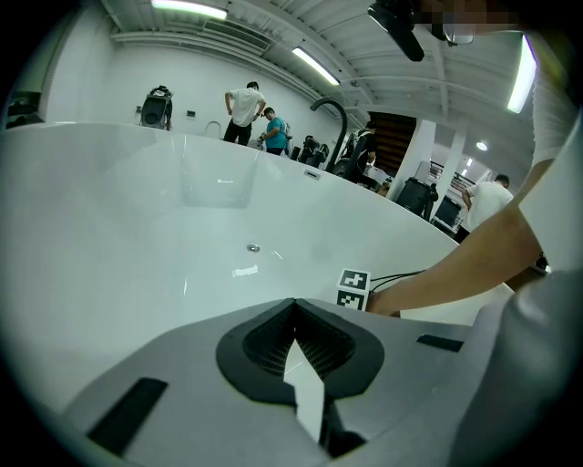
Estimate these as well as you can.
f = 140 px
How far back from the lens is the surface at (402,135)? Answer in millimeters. Looks like 2505 millimeters.
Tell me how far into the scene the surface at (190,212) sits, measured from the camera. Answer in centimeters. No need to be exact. It's about 72 centimeters away.
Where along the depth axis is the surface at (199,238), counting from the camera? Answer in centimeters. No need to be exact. 58 centimeters from the camera.
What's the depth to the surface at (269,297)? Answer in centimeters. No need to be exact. About 47 centimeters.
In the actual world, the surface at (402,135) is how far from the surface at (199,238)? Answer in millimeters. Approximately 4535 millimeters.
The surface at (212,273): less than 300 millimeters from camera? No
